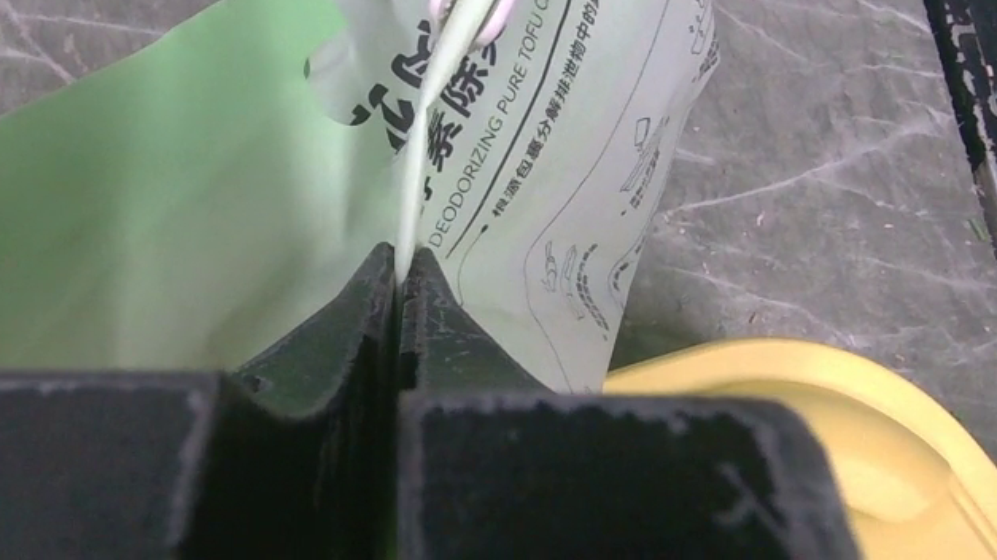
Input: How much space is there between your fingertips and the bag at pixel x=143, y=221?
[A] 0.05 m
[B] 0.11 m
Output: A
